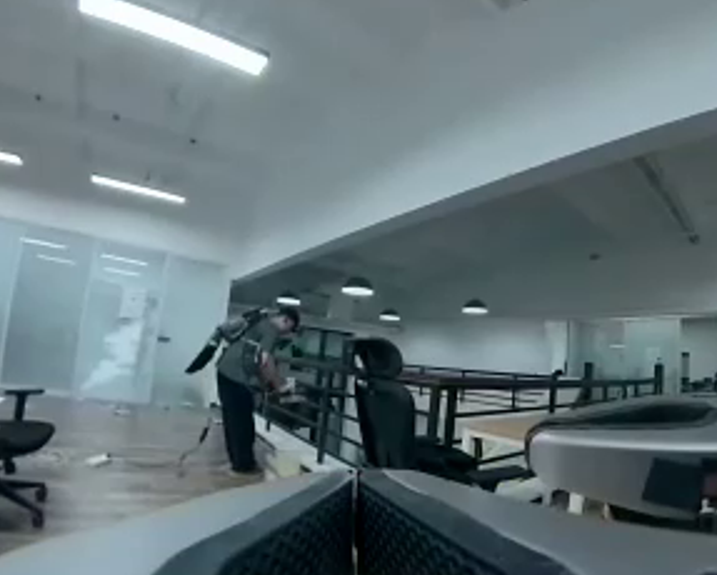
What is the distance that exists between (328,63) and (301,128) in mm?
1212

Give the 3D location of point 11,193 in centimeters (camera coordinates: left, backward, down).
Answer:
(508.6, -428.7, -138.2)

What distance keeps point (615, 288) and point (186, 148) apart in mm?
7251

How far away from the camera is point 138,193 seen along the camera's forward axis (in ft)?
17.740

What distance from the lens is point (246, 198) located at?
6.283 m

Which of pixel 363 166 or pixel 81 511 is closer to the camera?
pixel 81 511

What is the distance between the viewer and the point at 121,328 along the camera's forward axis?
5048mm

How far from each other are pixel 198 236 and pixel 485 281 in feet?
17.029

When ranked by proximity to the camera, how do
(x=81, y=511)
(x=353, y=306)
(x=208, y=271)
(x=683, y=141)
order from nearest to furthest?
(x=683, y=141) < (x=81, y=511) < (x=208, y=271) < (x=353, y=306)

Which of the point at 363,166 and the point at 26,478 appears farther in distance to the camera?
the point at 363,166

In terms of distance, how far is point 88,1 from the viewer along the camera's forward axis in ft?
5.169

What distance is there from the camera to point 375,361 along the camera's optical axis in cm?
136.0

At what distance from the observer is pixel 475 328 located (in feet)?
23.270

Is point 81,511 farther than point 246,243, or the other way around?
point 246,243

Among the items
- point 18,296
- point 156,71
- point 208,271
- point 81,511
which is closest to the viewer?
point 81,511

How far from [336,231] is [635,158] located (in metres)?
3.409

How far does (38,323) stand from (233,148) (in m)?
3.735

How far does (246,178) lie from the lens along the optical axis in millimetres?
5648

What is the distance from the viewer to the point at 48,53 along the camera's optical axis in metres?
2.933

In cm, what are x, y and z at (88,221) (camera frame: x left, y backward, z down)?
(406.4, -494.1, -100.3)

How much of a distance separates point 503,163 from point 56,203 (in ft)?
19.566

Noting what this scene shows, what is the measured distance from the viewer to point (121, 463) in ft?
8.529

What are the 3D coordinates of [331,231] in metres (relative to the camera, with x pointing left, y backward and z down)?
(0.267, -3.643, -0.549)
